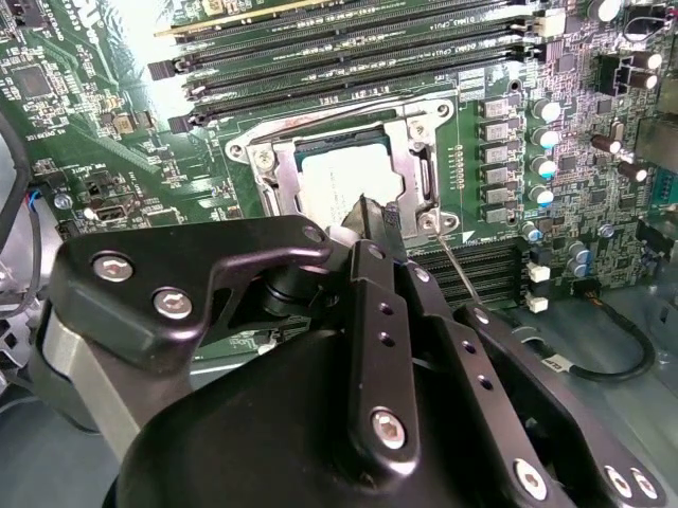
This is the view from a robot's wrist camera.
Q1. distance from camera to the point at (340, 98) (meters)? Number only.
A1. 0.180

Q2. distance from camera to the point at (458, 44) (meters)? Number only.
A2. 0.171

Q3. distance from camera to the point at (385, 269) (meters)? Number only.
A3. 0.115

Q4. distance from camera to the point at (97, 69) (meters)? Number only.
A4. 0.171

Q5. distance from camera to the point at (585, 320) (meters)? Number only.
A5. 0.225

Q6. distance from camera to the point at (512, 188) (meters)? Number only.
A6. 0.203

